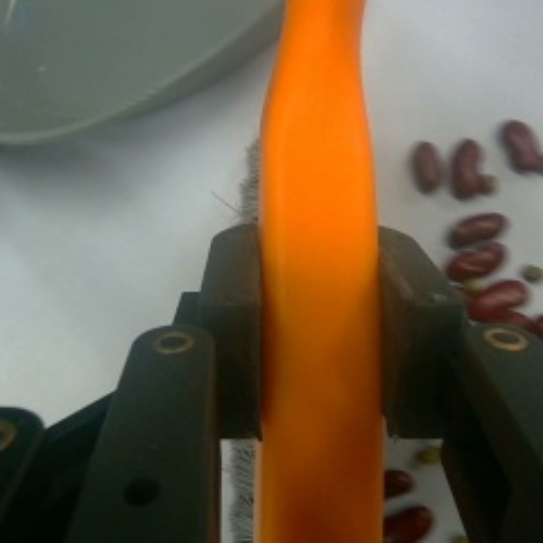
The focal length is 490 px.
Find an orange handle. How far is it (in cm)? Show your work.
Position in the image: (322, 446)
Edge pixels: (263, 271), (376, 271)
Apparent size = 376 - 263 = 113 px
True size ≈ 1.8 cm
Distance from the camera = focal length × true size / apparent size = 490 × 1.8 / 113 = 7.8 cm
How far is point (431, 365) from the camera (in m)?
0.076
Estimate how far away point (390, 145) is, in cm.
14.9
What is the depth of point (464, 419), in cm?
7.1
